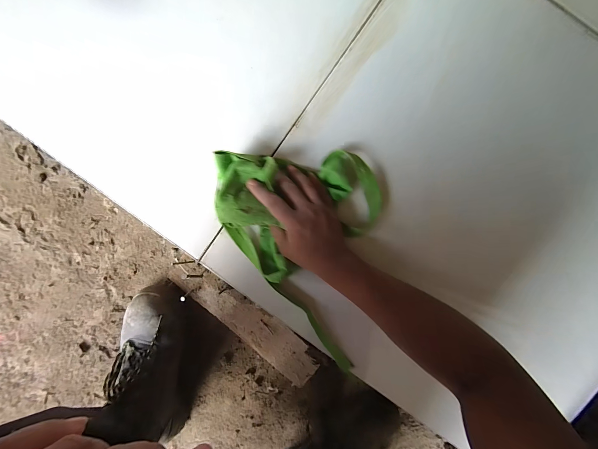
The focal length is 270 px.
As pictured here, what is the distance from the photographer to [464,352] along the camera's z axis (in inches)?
11.39

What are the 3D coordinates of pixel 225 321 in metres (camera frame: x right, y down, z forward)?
(-0.129, 0.170, 0.463)

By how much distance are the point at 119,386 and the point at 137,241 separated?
231mm

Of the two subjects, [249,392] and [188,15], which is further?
[249,392]

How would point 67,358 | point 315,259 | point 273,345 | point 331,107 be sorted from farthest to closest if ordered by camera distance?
point 67,358 > point 273,345 > point 331,107 > point 315,259

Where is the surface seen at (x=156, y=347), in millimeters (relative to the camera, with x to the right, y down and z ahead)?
(-229, 197, 426)

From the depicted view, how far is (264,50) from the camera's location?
394mm

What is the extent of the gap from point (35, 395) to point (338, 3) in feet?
2.840

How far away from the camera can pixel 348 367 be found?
40.4 centimetres

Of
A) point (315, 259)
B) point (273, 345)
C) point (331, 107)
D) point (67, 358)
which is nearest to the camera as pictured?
point (315, 259)

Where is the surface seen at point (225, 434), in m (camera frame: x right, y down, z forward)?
(-0.136, 0.390, 0.493)

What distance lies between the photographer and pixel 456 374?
281mm

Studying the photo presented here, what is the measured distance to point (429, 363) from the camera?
0.986ft

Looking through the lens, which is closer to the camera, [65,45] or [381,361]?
[65,45]

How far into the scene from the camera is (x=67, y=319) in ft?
1.643

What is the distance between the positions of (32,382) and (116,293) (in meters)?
0.243

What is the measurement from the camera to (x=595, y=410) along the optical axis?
1.639ft

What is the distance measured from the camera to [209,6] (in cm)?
39.0

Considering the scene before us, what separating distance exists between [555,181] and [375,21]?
36.6 cm

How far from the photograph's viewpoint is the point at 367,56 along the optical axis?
0.389 meters

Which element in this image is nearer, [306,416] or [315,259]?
[315,259]

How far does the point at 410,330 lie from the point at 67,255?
596 millimetres

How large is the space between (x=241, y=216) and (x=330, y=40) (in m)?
0.289
